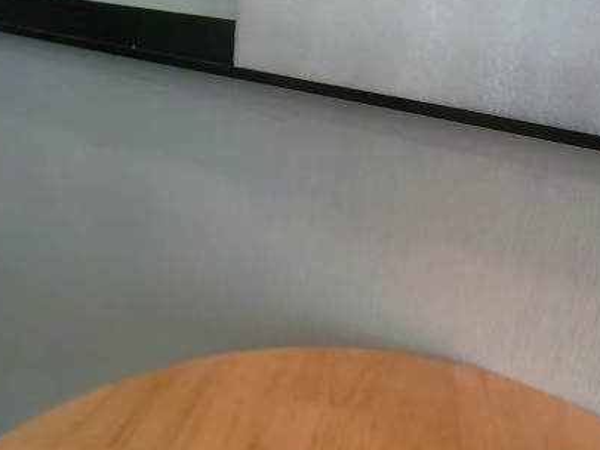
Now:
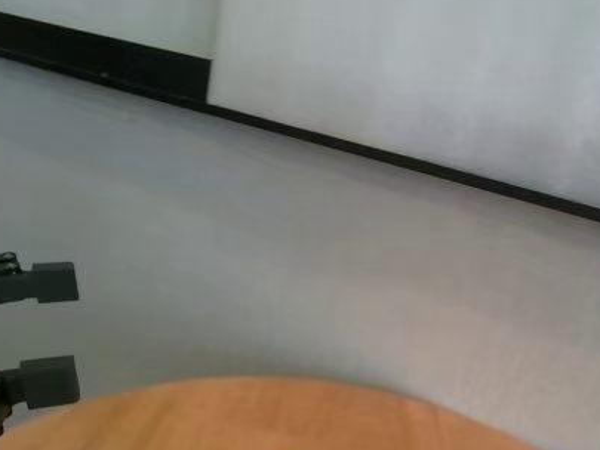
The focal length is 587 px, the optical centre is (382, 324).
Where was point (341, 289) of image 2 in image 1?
[382, 253]
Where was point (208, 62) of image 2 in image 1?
[232, 24]
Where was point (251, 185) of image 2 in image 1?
[284, 150]
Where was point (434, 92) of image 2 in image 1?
[469, 32]
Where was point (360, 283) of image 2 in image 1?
[401, 246]
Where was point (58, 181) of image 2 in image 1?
[99, 160]
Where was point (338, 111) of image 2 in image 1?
[368, 62]
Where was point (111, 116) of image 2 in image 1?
[144, 89]
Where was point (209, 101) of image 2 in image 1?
[237, 64]
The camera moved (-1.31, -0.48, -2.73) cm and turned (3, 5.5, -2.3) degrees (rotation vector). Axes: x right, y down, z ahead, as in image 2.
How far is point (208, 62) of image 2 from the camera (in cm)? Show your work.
Same point in image 1: (232, 24)
Lens distortion: small
Without the rotation = (232, 24) rotated by (-3, -5.5, 2.3) degrees = (187, 47)
Disparity in x = 187 - 208 = -21 px
Pixels from centre = 187 - 382 = -195 px
Depth = (focal length * move right - pixels from centre * move ahead) / disparity = (587 * (-1.31) - (-195) * (-2.73)) / (-21) = (-768.97 - 532.35) / (-21) = -1301.32 / (-21) = 62.0 cm
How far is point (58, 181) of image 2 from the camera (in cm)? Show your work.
Same point in image 1: (99, 160)
Lens distortion: small
Without the rotation = (99, 160) rotated by (-3, -5.5, 2.3) degrees = (37, 172)
Disparity in x = 37 - 58 = -21 px
Pixels from centre = 37 - 382 = -345 px
Depth = (focal length * move right - pixels from centre * move ahead) / disparity = (587 * (-1.31) - (-345) * (-2.73)) / (-21) = (-768.97 - 941.85) / (-21) = -1710.82 / (-21) = 81.5 cm
